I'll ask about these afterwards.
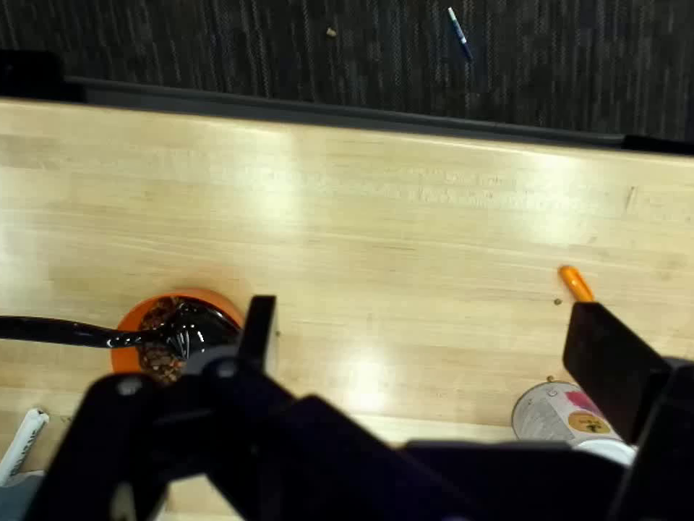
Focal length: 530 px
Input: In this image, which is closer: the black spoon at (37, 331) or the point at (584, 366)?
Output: the point at (584, 366)
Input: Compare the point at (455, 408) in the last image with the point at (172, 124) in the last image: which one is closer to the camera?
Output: the point at (172, 124) in the last image
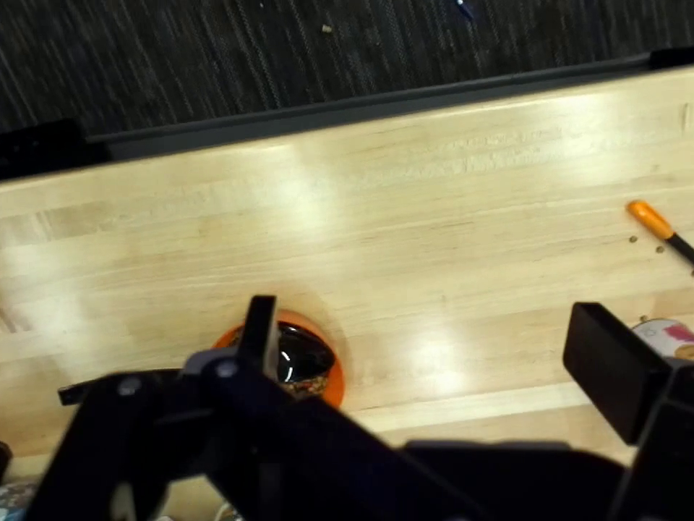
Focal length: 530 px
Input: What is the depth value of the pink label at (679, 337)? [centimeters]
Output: roughly 43.1 centimeters
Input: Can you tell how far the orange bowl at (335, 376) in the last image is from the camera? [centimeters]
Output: roughly 45.7 centimeters
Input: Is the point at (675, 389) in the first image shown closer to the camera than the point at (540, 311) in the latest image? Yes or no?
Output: yes
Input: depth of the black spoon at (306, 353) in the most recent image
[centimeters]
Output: roughly 43.3 centimeters
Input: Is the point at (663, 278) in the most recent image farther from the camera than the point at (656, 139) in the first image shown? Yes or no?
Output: no
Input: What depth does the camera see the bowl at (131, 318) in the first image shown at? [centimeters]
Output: roughly 44.2 centimeters
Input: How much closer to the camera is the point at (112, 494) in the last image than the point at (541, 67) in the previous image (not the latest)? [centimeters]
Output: 120.7 centimeters
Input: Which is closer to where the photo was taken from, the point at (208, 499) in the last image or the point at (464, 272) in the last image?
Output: the point at (464, 272) in the last image
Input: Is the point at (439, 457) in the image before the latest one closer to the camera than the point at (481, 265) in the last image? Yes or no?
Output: yes
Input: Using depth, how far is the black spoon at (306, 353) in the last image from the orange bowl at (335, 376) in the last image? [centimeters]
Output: roughly 4.1 centimeters
